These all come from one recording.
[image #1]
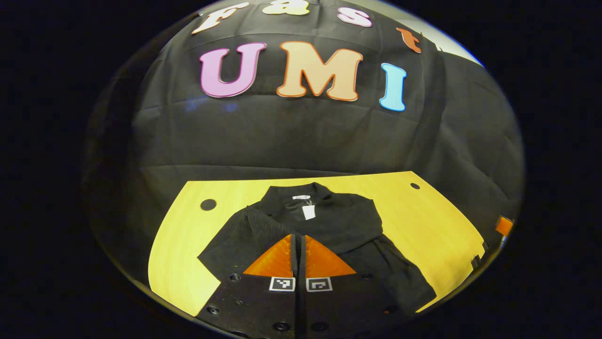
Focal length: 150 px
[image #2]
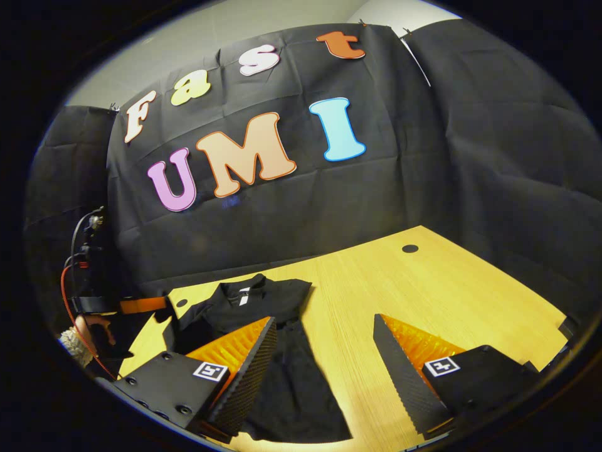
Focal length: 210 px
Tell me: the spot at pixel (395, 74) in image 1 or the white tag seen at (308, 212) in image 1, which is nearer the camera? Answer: I'd say the white tag seen at (308, 212) in image 1.
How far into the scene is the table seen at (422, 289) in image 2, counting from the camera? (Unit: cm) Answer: 41 cm, roughly.
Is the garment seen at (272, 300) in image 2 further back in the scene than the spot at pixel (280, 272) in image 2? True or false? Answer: false
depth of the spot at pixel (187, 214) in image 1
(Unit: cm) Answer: Looks like 29 cm.
